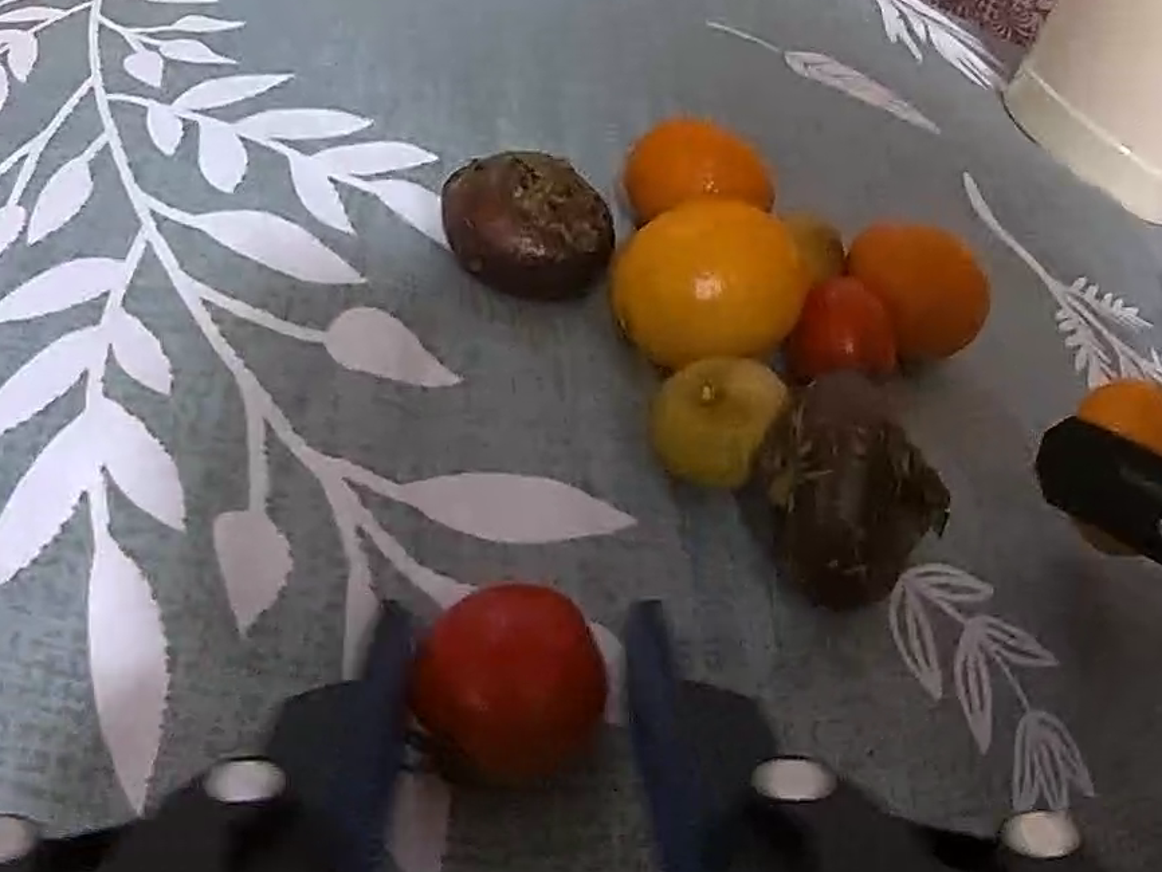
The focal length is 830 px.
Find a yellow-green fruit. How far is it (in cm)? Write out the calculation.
Location: (710, 417)
Opposite edges: (680, 478), (741, 359)
Apparent span = √((741 − 680)² + (478 − 359)²) = 134 px
Physical span ≈ 2.6 cm
Depth = focal length × physical span ÷ apparent span = 830 × 2.6 ÷ 134 = 16.1 cm
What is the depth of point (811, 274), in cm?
18.7
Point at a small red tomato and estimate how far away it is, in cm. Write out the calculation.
Location: (509, 683)
Opposite edges: (427, 733), (591, 637)
Apparent span = √((591 − 427)² + (733 − 637)²) = 190 px
Physical span ≈ 2.6 cm
Depth = focal length × physical span ÷ apparent span = 830 × 2.6 ÷ 190 = 11.4 cm
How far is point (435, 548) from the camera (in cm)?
14.1
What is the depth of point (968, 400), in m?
0.197
